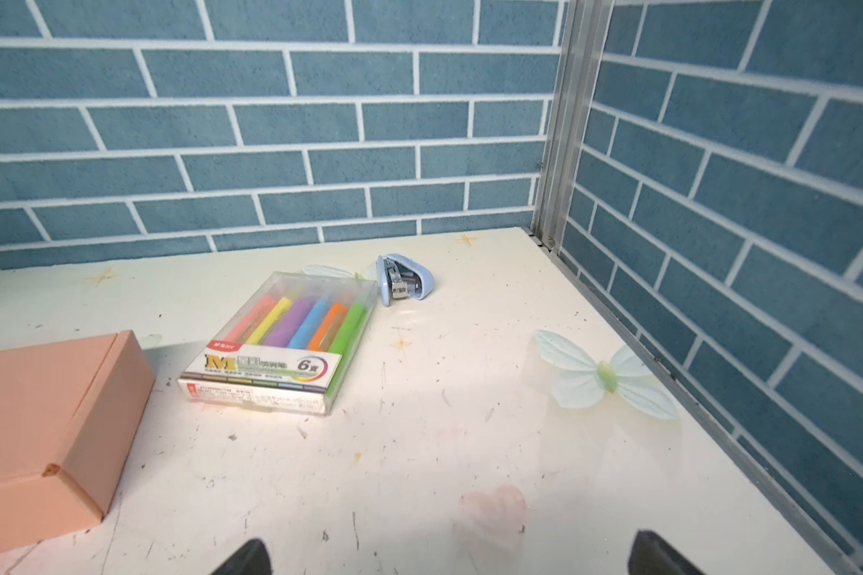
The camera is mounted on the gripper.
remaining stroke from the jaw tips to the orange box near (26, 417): 9.7cm.
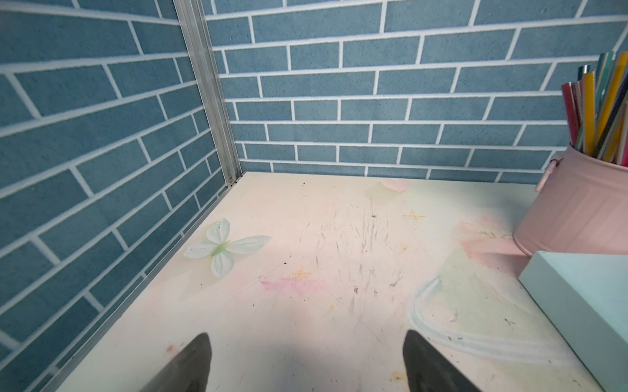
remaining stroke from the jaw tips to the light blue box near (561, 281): 8.5cm.
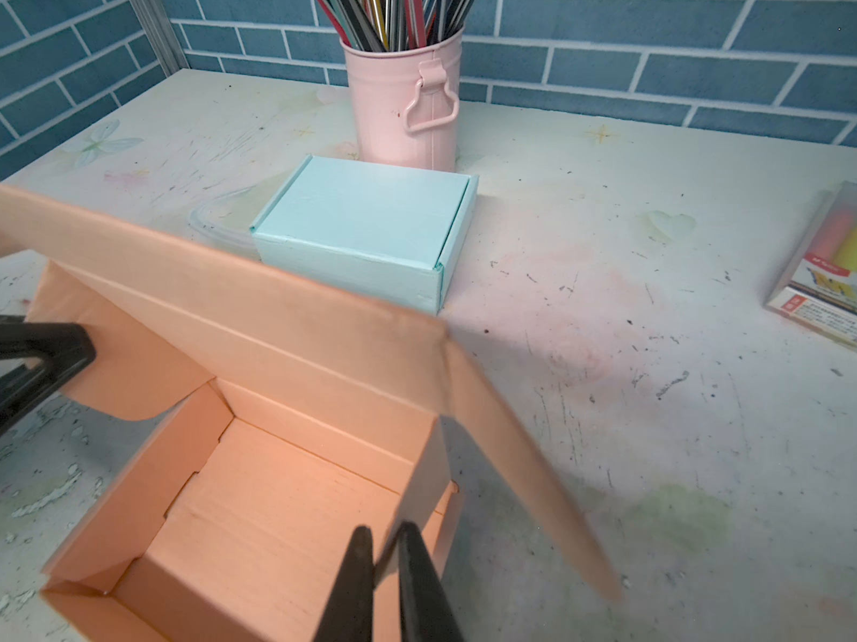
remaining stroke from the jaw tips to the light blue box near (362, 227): 21.0cm.
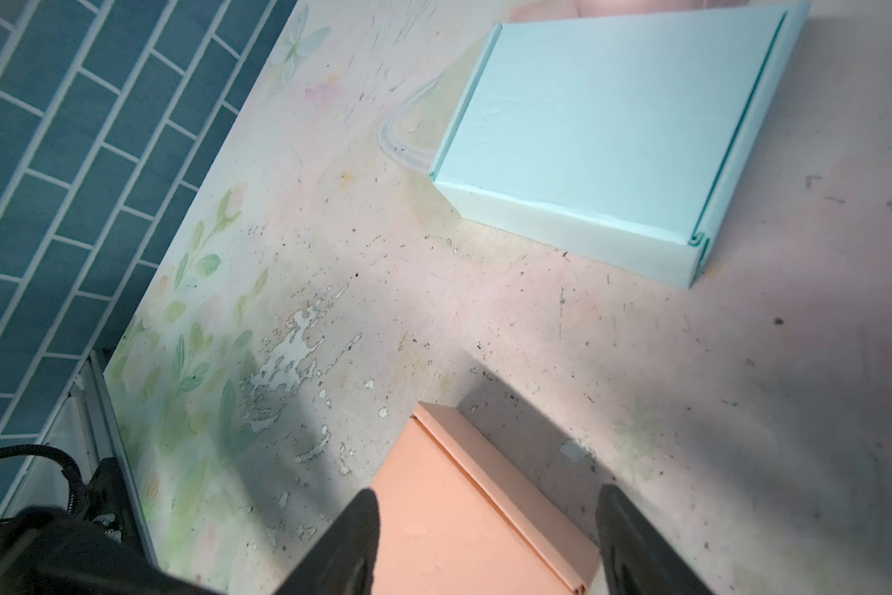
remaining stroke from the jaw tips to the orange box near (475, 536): 2.9cm.
